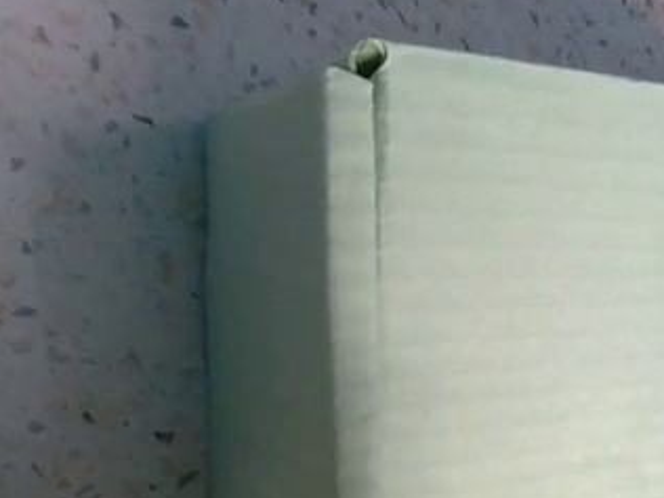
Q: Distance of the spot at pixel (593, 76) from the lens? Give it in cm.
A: 10.2
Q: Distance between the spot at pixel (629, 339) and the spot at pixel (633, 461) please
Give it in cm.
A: 1.7
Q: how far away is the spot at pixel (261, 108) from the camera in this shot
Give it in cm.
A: 9.9
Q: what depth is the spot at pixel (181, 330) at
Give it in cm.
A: 11.7
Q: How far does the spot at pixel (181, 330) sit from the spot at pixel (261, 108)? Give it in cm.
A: 3.6
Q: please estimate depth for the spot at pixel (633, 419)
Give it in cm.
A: 10.6
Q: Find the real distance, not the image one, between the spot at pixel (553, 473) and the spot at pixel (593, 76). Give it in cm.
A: 4.9
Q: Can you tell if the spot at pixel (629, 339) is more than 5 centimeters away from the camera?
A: Yes
